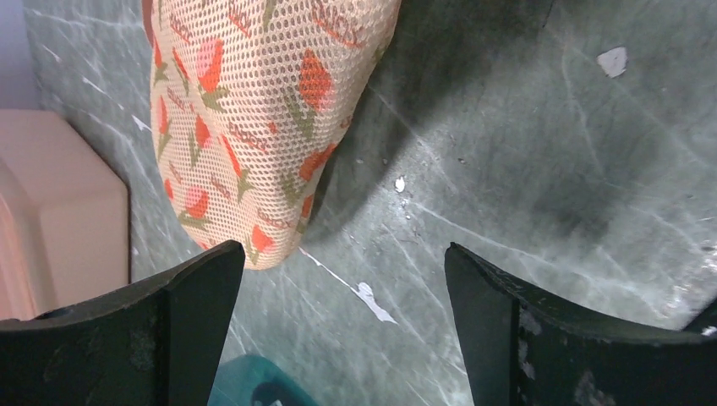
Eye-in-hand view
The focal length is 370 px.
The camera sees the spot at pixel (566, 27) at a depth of 14 centimetres.
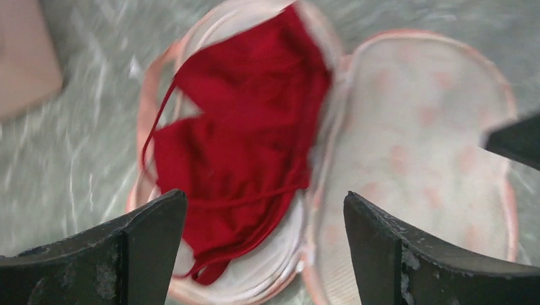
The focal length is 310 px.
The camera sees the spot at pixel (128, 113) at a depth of 36 centimetres.
